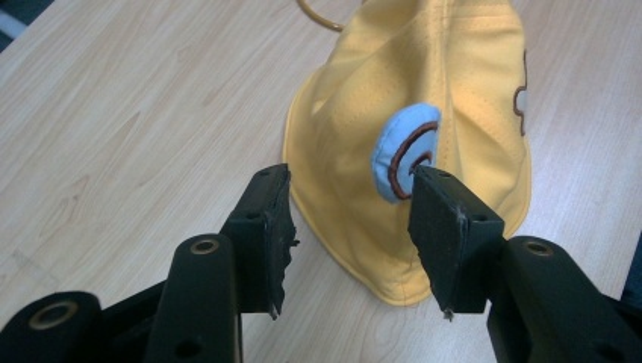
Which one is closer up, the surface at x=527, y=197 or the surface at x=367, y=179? The surface at x=367, y=179.
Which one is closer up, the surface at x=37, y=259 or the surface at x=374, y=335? The surface at x=374, y=335.
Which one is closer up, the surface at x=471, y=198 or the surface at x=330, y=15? The surface at x=471, y=198.
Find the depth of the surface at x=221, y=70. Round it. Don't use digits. Thirty-two centimetres.
